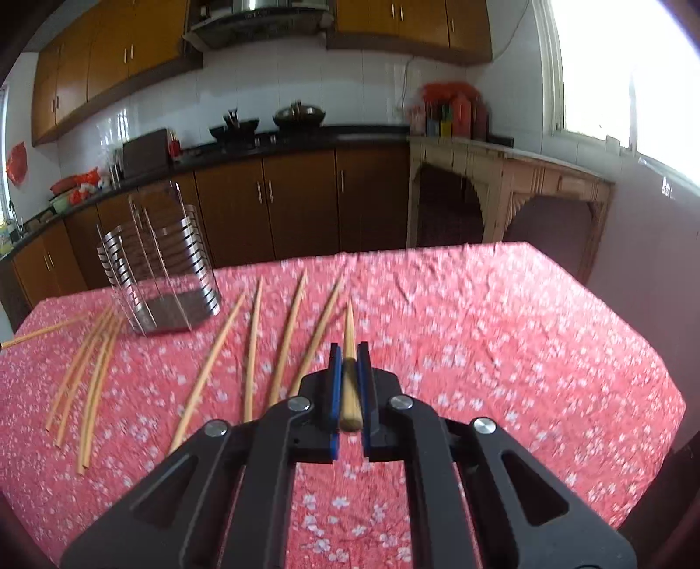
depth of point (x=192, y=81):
1.21 m
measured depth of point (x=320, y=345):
0.27 m
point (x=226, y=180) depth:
1.19 m
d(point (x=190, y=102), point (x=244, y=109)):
0.42 m
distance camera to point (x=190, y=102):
1.29 m
